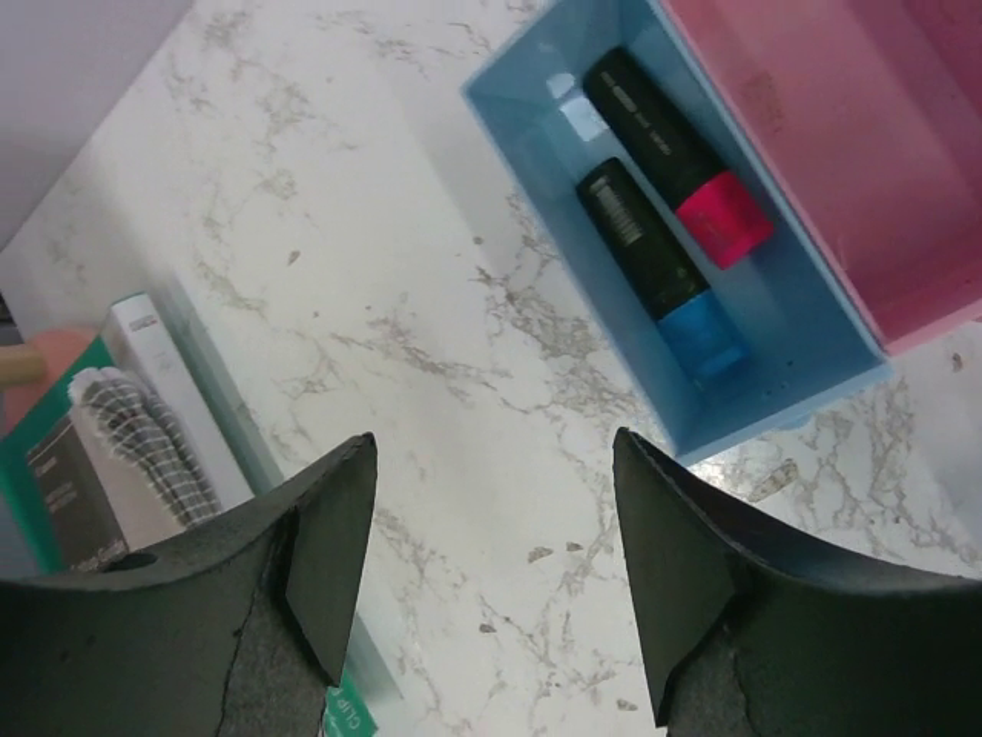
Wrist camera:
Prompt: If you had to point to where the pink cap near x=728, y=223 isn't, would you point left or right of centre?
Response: left

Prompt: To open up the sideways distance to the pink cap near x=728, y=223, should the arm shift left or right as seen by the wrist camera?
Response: left

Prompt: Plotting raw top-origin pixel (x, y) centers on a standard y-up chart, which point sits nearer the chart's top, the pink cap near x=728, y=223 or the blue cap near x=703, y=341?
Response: the blue cap

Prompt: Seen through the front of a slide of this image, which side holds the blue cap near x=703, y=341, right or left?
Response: right

